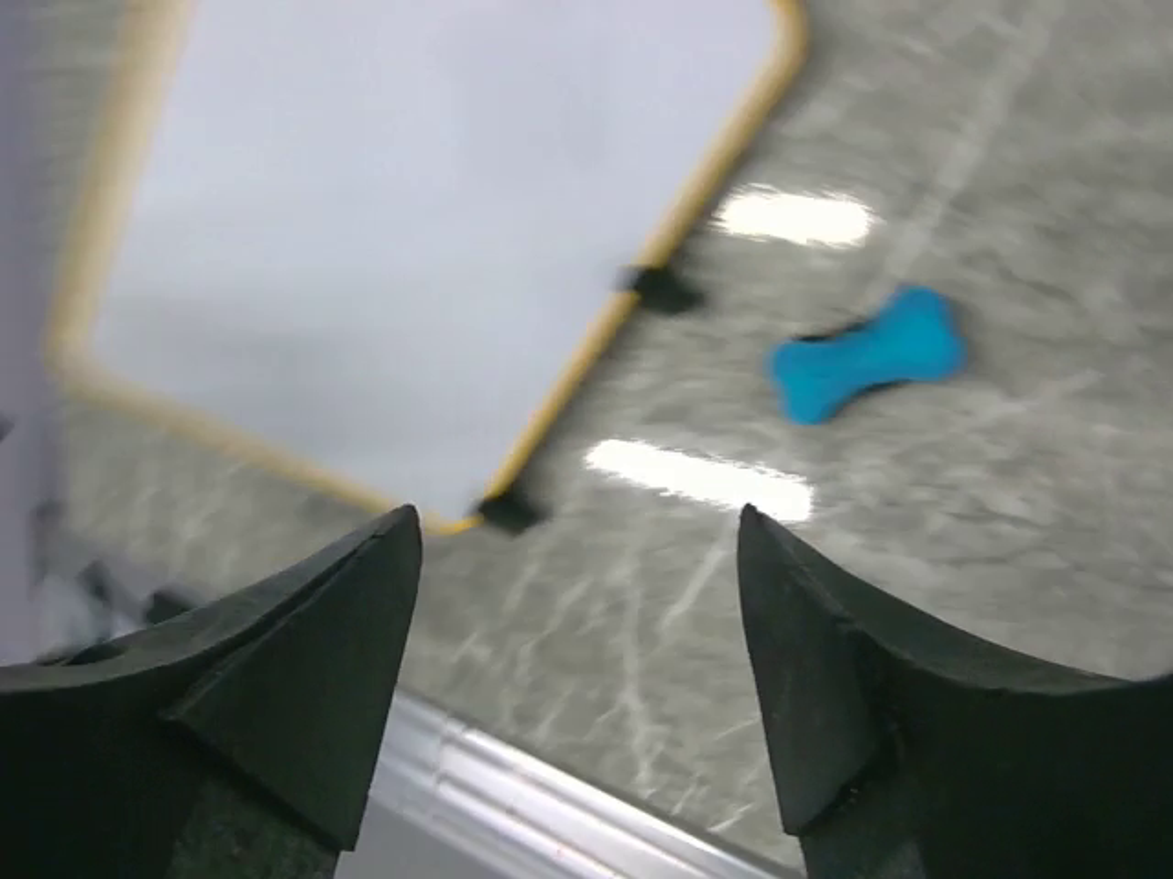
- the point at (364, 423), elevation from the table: 0.071m
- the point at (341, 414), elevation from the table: 0.078m
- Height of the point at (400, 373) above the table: 0.068m
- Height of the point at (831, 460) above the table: 0.000m
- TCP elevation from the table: 0.200m
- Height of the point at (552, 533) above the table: 0.000m
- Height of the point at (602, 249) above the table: 0.036m
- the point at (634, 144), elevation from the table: 0.043m
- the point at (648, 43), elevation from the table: 0.053m
